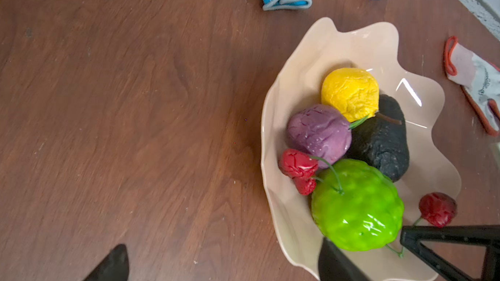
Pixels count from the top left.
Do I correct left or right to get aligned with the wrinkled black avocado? right
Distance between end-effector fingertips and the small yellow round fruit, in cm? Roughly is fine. approximately 21cm
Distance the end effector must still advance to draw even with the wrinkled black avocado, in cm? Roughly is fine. approximately 15cm
